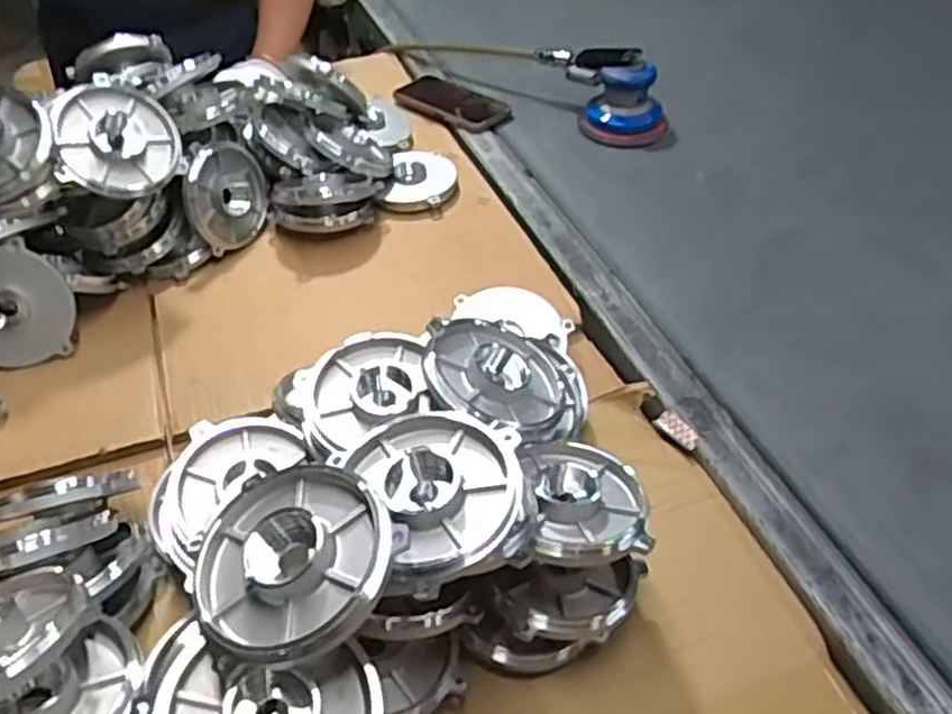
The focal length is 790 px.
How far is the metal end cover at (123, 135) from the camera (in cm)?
75.9
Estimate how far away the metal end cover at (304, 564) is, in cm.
44.2
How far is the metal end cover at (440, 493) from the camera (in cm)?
47.5
